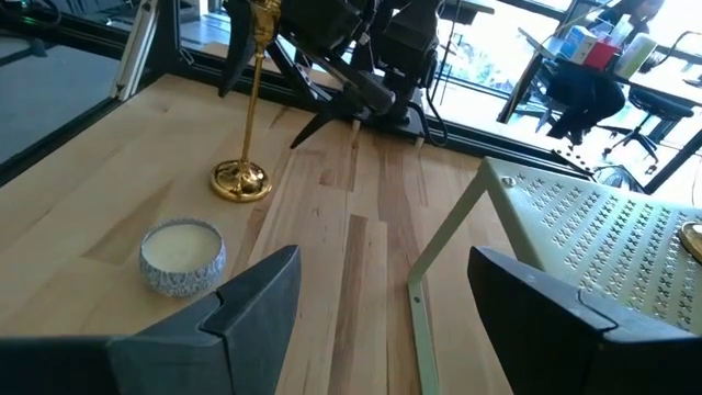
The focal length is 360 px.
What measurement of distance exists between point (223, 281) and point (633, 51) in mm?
2386

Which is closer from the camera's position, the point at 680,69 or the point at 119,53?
the point at 119,53

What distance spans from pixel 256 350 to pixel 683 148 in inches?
143.50

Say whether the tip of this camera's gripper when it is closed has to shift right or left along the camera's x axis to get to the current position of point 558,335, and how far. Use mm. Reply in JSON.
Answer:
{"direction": "right", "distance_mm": 27}

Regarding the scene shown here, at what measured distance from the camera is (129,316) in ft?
0.84

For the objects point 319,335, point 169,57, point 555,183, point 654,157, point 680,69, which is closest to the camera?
point 555,183

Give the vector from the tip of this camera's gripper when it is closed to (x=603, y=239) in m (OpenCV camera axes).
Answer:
(0.143, 0.007, 0.111)

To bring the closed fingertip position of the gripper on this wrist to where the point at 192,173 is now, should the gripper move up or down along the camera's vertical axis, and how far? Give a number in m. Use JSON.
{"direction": "up", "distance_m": 0.046}

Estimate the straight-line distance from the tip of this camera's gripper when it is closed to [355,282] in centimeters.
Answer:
23.4

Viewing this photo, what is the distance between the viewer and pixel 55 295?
0.25 metres

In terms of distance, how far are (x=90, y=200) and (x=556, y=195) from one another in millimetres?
395

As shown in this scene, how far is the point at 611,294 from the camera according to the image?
0.590ft

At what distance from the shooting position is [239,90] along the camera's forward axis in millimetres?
556

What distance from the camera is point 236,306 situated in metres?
0.07

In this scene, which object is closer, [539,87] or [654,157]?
[539,87]

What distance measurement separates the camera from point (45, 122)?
1.358ft

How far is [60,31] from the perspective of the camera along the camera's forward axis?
1.721ft

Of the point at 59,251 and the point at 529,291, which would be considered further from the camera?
the point at 59,251

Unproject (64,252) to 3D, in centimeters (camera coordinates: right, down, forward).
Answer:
(-23.5, 4.3, 28.0)

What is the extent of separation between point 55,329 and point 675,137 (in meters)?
3.95

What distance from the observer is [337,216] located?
1.307 feet

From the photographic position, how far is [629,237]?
0.23m

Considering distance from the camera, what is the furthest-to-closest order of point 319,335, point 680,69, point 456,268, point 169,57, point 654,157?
point 654,157 → point 680,69 → point 169,57 → point 456,268 → point 319,335

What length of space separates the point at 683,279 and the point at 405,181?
0.32 m

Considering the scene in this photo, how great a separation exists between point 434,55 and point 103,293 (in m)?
0.48

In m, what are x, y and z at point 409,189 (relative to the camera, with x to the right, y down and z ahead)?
(0.068, -0.012, 0.478)

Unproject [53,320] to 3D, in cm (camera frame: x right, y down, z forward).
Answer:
(-20.9, 8.4, 24.0)
